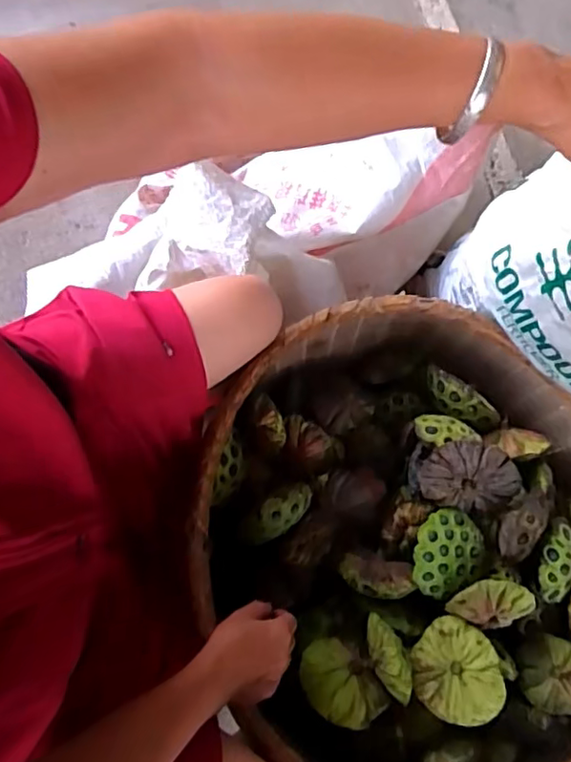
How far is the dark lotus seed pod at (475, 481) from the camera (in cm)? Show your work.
Opposite edges: (416, 477), (521, 477)
Actual span ≈ 13.0 cm
Span in pixels = 521 - 416 = 105 px
Focal length ≈ 580 px
Distance = focal length · actual span / span in pixels = 580 · 13.0 / 105 = 71.8 cm
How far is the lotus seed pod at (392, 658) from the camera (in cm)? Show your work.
Opposite edges: (369, 614), (408, 703)
Actual span ≈ 11.6 cm
Span in pixels = √((408 - 369)² + (703 - 614)²) = 97 px
Distance = focal length · actual span / span in pixels = 580 · 11.6 / 97 = 69.4 cm
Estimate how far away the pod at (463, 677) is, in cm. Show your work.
Opposite edges: (458, 617), (458, 726)
Actual span ≈ 12.5 cm
Span in pixels = 726 - 617 = 109 px
Distance = focal length · actual span / span in pixels = 580 · 12.5 / 109 = 66.5 cm
